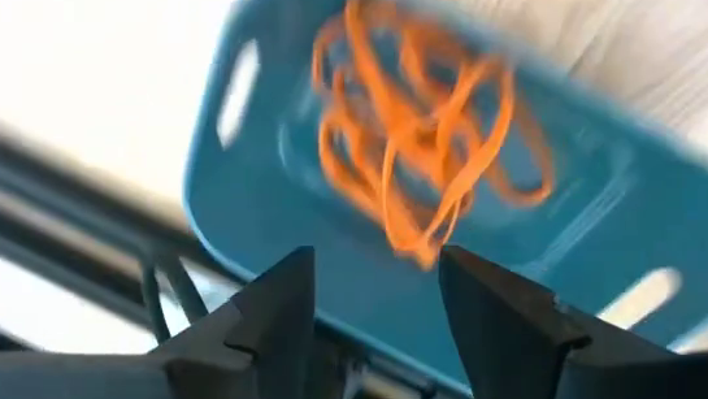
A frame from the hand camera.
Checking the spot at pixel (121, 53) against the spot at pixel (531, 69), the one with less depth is the spot at pixel (531, 69).
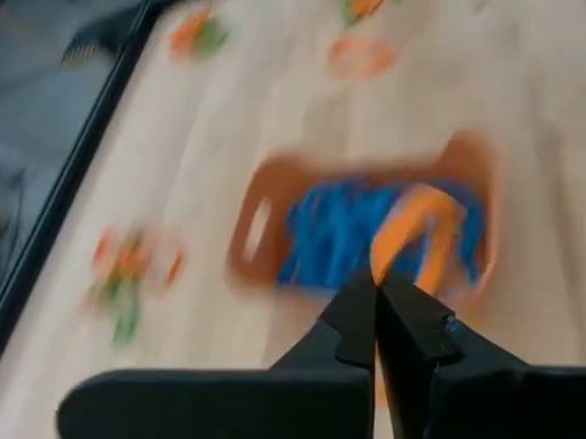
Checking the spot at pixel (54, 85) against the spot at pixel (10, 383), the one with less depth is the spot at pixel (10, 383).
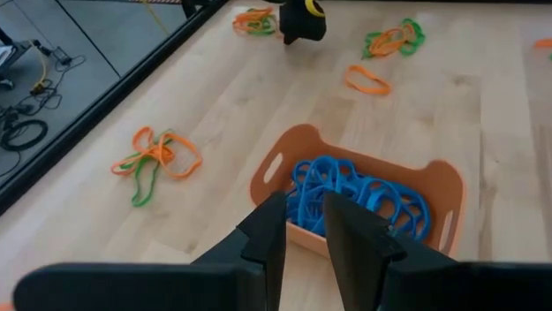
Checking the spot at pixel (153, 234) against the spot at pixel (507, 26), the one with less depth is the spot at pixel (153, 234).
